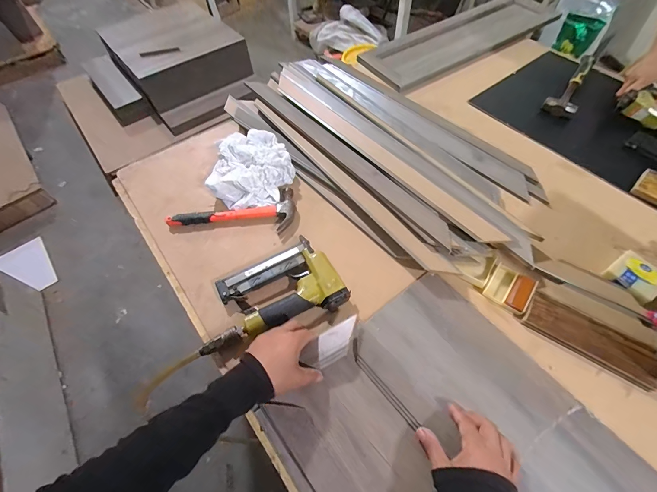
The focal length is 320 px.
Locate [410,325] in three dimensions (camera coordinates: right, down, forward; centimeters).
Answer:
(13.3, 12.8, 51.3)

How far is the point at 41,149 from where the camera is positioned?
1.640 m

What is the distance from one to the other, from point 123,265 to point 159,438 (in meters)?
1.417

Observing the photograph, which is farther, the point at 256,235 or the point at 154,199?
the point at 154,199

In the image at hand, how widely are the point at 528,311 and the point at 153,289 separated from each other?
149.1cm

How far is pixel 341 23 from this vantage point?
7.189 ft

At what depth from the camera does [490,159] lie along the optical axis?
0.693m

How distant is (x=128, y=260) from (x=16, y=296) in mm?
407

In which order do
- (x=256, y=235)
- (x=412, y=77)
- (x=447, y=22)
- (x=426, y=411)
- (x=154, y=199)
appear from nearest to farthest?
(x=426, y=411), (x=256, y=235), (x=154, y=199), (x=412, y=77), (x=447, y=22)

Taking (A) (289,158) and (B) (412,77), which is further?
(B) (412,77)

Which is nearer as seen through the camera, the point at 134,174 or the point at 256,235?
the point at 256,235

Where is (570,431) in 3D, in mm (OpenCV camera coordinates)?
(327, 251, 430)

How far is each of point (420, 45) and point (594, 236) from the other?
705 mm

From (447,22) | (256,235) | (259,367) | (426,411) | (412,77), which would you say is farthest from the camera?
(447,22)

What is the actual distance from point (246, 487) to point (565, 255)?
3.846ft

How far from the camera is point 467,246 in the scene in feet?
1.789

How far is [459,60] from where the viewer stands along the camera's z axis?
2.971 feet

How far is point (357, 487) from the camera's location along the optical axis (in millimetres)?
389

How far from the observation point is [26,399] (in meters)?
1.141

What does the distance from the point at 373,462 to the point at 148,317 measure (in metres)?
1.319

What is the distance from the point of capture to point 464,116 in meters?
0.789

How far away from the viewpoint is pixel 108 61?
1843 mm

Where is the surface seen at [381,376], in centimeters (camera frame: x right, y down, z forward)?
(7.5, 18.8, 45.7)
